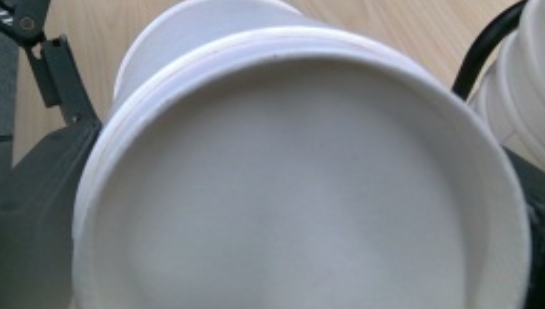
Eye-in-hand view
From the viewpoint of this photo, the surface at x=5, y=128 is 106 centimeters away.
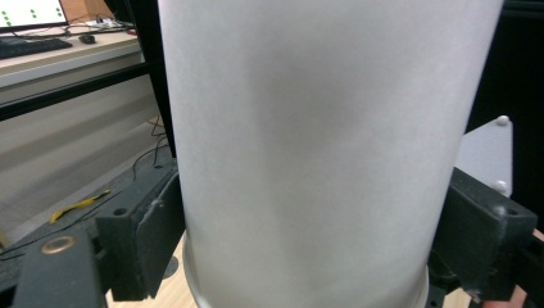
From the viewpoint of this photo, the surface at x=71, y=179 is 162 centimeters away.
